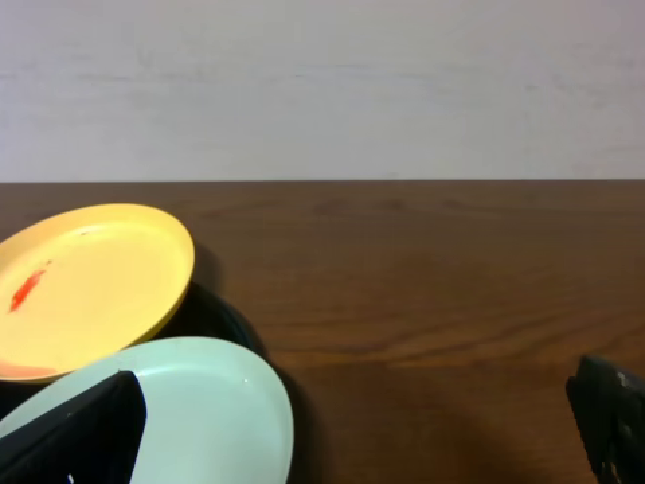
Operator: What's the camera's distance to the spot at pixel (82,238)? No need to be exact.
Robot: around 41 centimeters
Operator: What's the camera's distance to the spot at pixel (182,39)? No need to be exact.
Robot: around 52 centimeters
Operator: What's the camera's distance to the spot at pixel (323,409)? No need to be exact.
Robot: around 30 centimeters
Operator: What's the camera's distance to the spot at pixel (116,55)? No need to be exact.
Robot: around 53 centimeters
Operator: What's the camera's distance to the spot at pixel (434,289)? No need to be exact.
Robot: around 41 centimeters
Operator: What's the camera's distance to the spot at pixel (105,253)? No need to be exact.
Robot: around 40 centimeters
